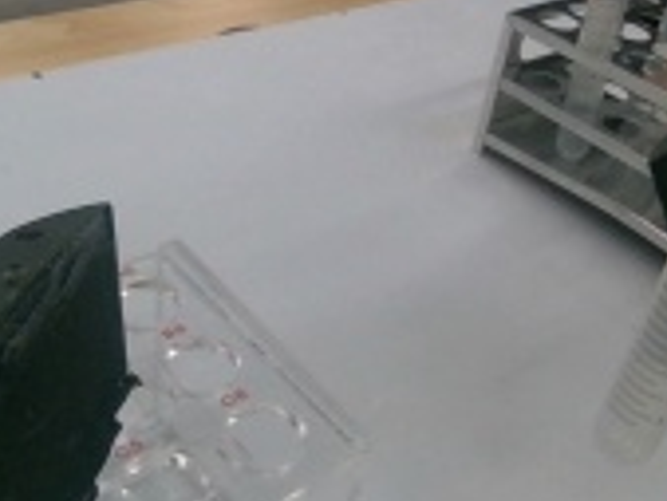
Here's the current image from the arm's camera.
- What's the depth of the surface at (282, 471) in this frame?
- About 17.1 cm.
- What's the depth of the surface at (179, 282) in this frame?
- About 20.9 cm.
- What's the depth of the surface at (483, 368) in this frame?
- About 30.0 cm.
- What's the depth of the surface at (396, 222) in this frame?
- About 36.3 cm.
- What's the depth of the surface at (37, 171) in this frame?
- About 35.7 cm.
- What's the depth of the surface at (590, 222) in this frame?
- About 38.3 cm.
